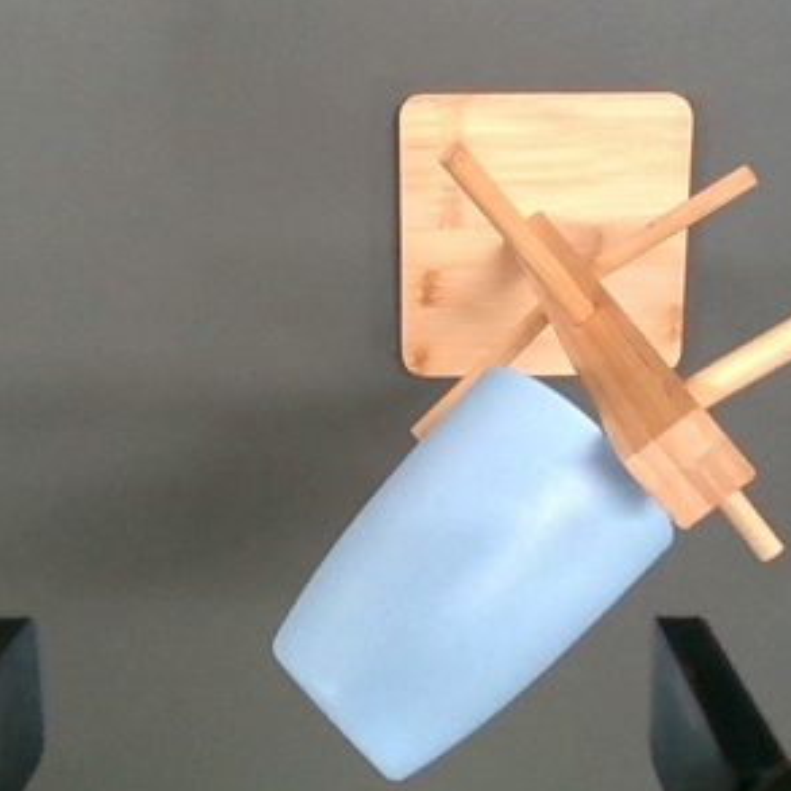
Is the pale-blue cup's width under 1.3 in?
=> no
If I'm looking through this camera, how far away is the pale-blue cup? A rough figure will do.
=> 11 in
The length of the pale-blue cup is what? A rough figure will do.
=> 4 in
